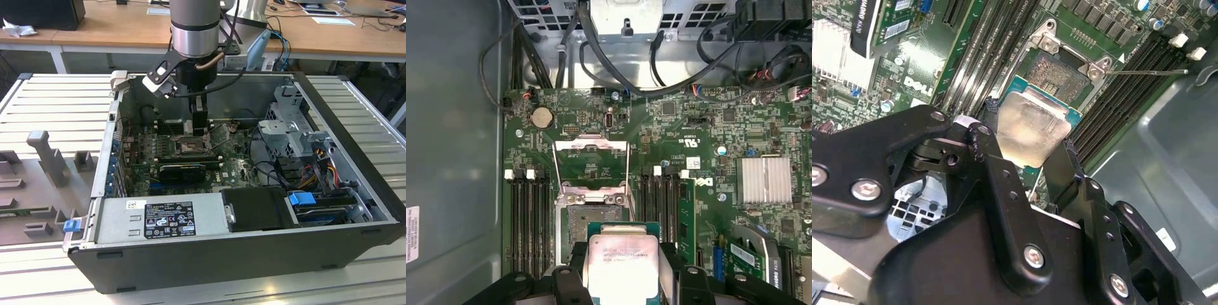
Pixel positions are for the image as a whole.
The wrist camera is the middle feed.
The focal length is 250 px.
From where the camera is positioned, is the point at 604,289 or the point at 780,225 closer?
the point at 604,289

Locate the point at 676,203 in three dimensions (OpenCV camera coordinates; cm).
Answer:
(6.4, 4.4, 23.3)

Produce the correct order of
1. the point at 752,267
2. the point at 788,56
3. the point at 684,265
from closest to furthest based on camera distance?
the point at 684,265, the point at 752,267, the point at 788,56

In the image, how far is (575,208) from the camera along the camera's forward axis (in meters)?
0.238

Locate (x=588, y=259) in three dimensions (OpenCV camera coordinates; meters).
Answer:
(-0.011, 0.063, 0.151)

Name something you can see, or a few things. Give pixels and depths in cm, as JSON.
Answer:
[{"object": "cpu cover", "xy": [591, 144], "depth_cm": 24.2}]

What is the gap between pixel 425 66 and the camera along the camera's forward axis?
0.467ft

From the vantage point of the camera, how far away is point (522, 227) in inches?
9.41

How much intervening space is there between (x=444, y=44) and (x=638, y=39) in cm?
12.8

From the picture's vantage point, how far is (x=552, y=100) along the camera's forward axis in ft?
0.812

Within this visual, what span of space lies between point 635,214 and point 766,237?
0.105 metres

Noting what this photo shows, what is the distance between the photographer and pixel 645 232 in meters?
0.161

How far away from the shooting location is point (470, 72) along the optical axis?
194mm

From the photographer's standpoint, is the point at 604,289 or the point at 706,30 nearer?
the point at 604,289

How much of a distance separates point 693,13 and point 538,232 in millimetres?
251

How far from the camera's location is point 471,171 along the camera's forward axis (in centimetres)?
19.5

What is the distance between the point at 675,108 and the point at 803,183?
0.457 ft

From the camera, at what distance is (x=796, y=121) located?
0.240 metres
